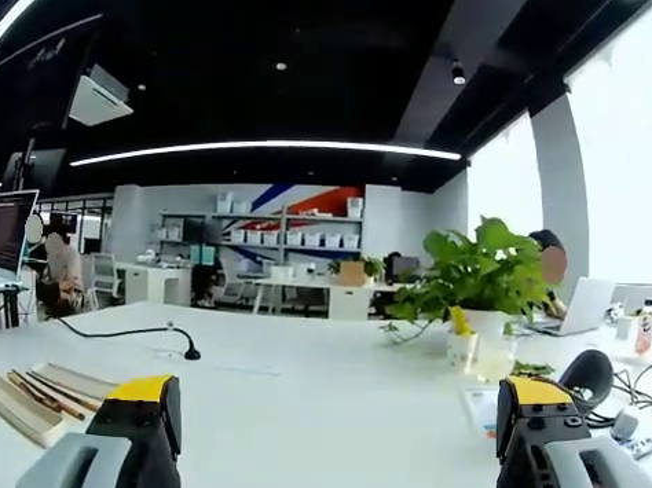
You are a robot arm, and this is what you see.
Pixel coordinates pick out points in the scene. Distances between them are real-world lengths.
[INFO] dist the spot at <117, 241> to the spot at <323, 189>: 4.07 meters.
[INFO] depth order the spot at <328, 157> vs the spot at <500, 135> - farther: The spot at <328, 157>.
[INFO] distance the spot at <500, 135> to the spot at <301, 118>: 2.50 meters.
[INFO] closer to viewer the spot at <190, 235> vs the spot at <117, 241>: The spot at <190, 235>.
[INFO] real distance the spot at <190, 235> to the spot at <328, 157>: 2.63 meters.
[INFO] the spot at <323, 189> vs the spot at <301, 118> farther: The spot at <323, 189>.
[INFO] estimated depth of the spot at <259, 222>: 5.14 meters.
